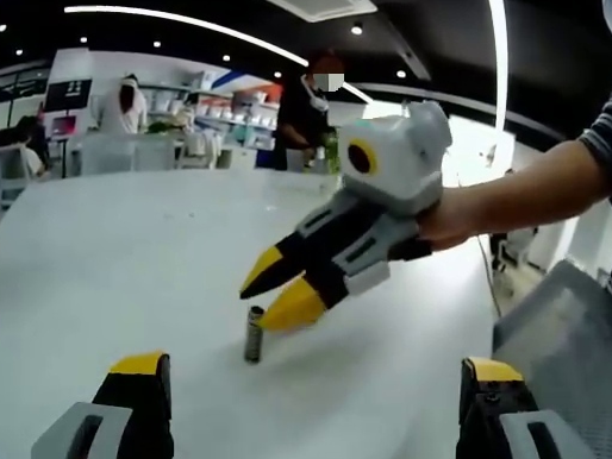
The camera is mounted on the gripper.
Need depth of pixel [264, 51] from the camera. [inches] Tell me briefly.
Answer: Relative to the camera, pixel [264, 51] sits at a depth of 166.3 inches.
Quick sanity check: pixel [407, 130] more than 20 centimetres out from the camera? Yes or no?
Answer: No
